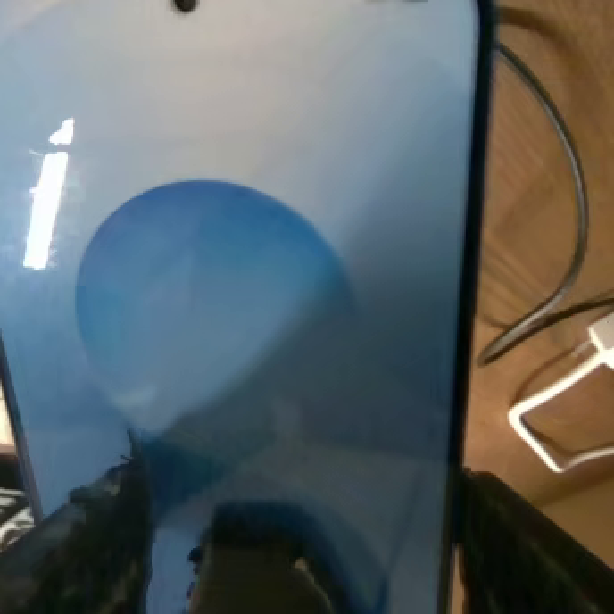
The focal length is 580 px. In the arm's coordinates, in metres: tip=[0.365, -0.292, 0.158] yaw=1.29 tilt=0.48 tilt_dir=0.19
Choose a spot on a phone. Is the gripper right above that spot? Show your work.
Phone: pixel (213, 125)
Where the gripper would land: (309, 498)
Gap right in the image ≈ -0.005 m
Gap up in the image ≈ 0.051 m
Image right, in the arm's axes = (cos(yaw), sin(yaw)) = (cos(1.29), sin(1.29)) = (0.277, 0.961)
Image up, in the arm's axes = (-sin(yaw), cos(yaw)) = (-0.961, 0.277)
Move = gap right × image right + gap up × image up = -0.005 × (0.277, 0.961) + 0.051 × (-0.961, 0.277) = (-0.050, 0.009) m
Target = tip + move = (0.365, -0.292) + (-0.050, 0.009) = (0.315, -0.283) m
Length of the move = √((-0.050)² + 0.009²) = 0.051 m
Lined up (within 0.02 m)? 0.051 ≥ 0.02, so no
